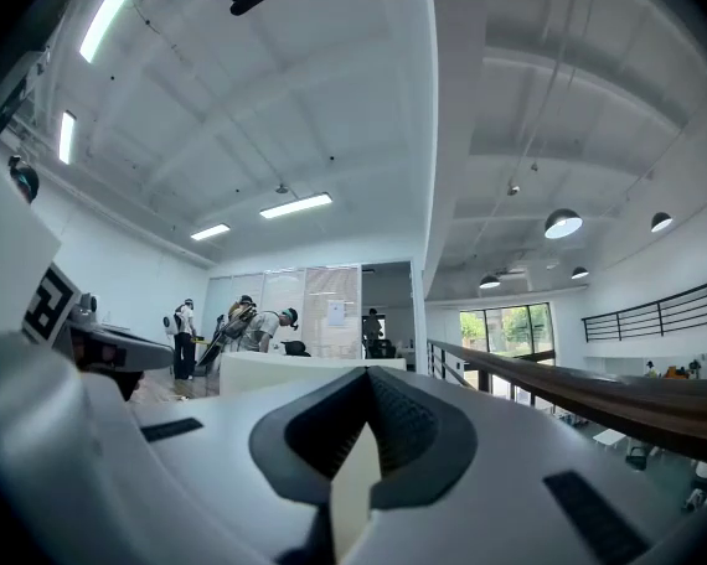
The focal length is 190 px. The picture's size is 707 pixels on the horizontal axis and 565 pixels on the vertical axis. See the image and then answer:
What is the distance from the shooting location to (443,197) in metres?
1.30

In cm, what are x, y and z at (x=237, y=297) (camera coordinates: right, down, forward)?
(-267.6, 37.0, 396.8)

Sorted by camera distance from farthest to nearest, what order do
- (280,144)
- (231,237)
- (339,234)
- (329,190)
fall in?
(231,237)
(339,234)
(329,190)
(280,144)

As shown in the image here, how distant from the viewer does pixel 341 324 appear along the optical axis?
10.322 feet

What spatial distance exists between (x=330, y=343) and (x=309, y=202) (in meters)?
2.28

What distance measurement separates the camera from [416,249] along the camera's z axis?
307.7 centimetres

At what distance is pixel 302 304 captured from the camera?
3473 millimetres

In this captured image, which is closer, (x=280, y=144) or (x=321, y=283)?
(x=280, y=144)

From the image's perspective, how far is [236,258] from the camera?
14.166 feet

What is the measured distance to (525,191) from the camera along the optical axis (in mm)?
2468

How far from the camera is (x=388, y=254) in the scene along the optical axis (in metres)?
3.21

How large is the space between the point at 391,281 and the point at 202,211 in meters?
5.54

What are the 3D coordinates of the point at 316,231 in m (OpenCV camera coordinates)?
(-0.776, -1.075, 3.801)

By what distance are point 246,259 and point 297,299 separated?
1.87 m

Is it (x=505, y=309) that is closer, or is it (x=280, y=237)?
(x=280, y=237)

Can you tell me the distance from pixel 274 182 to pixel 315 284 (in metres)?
2.05

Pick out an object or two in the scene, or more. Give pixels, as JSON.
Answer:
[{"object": "slab", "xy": [294, 369]}]

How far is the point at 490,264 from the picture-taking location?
15.324 ft
